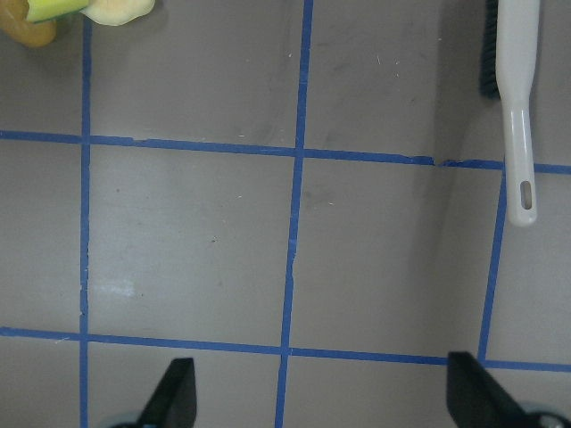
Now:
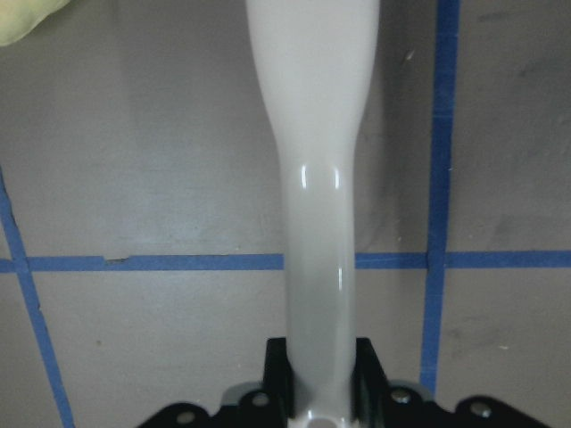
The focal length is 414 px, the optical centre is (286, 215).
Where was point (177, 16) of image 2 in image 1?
[192, 26]
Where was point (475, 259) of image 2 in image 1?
[316, 153]
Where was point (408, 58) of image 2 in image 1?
[288, 56]
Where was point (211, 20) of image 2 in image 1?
[206, 30]
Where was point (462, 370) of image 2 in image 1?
[311, 216]
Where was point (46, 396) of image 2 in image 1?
[74, 226]
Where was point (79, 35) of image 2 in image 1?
[146, 27]
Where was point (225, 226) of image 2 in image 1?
[198, 125]
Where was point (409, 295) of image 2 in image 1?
[286, 170]
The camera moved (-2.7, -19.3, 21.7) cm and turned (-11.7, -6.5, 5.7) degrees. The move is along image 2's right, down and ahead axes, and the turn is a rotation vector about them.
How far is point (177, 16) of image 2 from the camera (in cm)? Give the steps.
Match in image 1: (192, 26)
Lens distortion: small
With the camera's turn undone = (192, 26) rotated by (11.7, 6.5, -5.7) degrees = (208, -73)
Shift in y = -73 − 16 = -89 px
Pixels from centre = -73 − 215 = -288 px
Depth = (focal length × move down − pixels from centre × move ahead) ÷ shift = (414 × (-19.3) − (-288) × 21.7) ÷ (-89) = (-7990.2 − (-6249.6)) ÷ (-89) = -1740.6 ÷ (-89) = 19.6 cm
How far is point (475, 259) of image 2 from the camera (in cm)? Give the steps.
Match in image 1: (316, 153)
Lens distortion: small
With the camera's turn undone = (316, 153) rotated by (11.7, 6.5, -5.7) degrees = (356, 56)
Shift in y = 56 − 259 = -203 px
Pixels from centre = 56 − 215 = -159 px
Depth = (focal length × move down − pixels from centre × move ahead) ÷ shift = (414 × (-19.3) − (-159) × 21.7) ÷ (-203) = (-7990.2 − (-3450.3)) ÷ (-203) = -4539.9 ÷ (-203) = 22.4 cm
